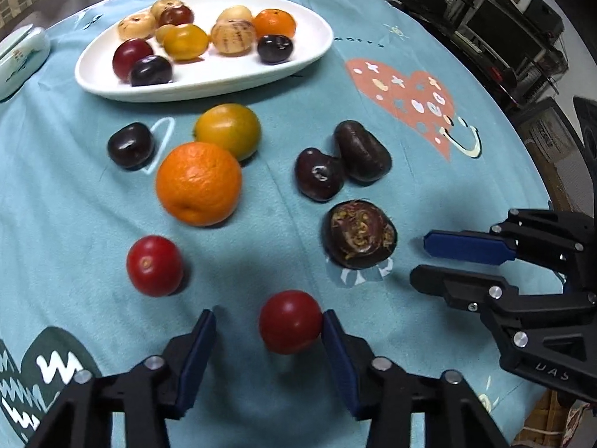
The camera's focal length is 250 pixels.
Suppose the yellow-green fruit at x=229, y=130 gets towed away from the dark scarred fruit at x=360, y=239. Which side of the yellow-green fruit at x=229, y=130 is at the back, left or right? -> right
To stop the yellow-green fruit at x=229, y=130 from being pushed sideways into the dark scarred fruit at x=360, y=239, which side of the yellow-green fruit at x=229, y=130 should a stopper go on, left or right, as the camera sees it? -> right
Rotating the picture 90 degrees counterclockwise, which would sit farther right, the yellow-green fruit at x=229, y=130 or the red tomato at x=290, y=321? -> the red tomato
